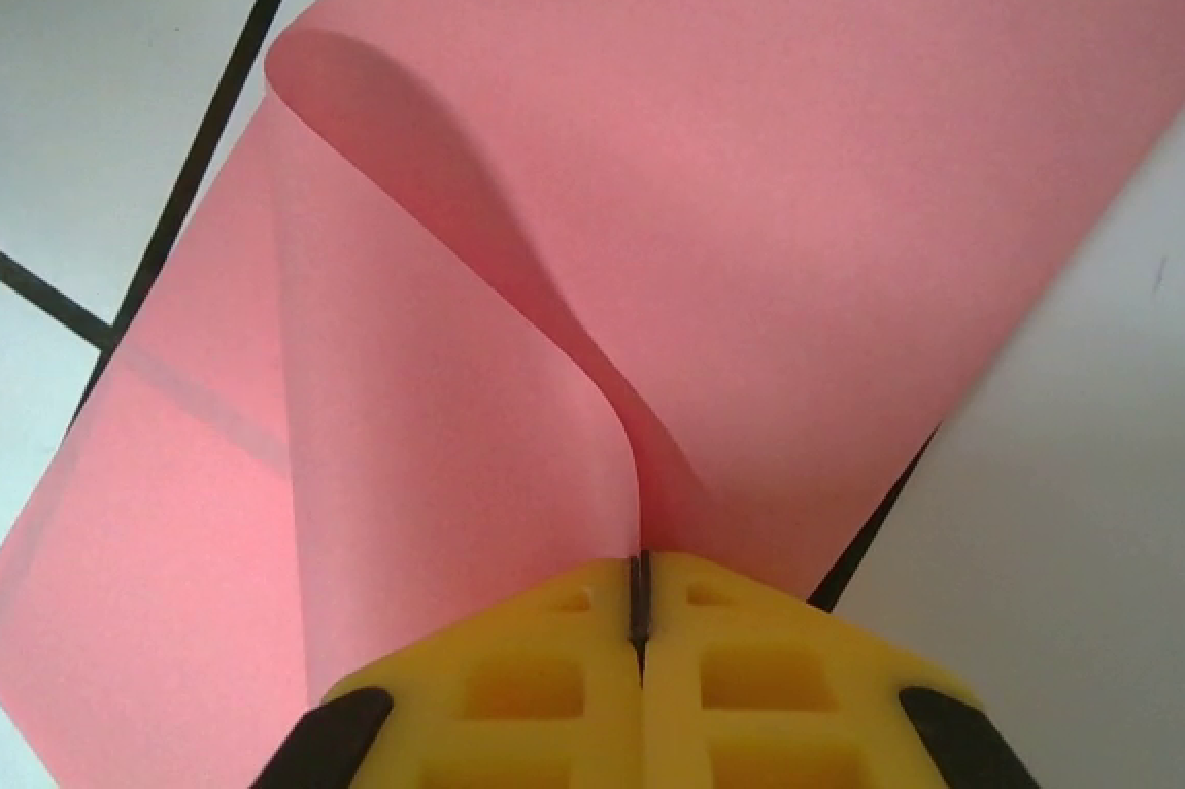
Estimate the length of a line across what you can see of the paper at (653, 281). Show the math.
Real size: about 9.5 cm
Edge pixels: (303, 16), (899, 468)
Apparent size = sqrt((899 - 303)^2 + (468 - 16)^2) = 748 px
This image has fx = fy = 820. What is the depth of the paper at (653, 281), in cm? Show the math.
Depth = focal length * real size / apparent size = 820 * 9.5 / 748 = 10.4 cm
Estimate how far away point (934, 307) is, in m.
0.088
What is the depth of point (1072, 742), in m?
0.084
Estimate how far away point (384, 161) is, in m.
0.103
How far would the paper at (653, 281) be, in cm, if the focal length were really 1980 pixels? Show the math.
Depth = focal length * real size / apparent size = 1980 * 9.5 / 748 = 25.1 cm
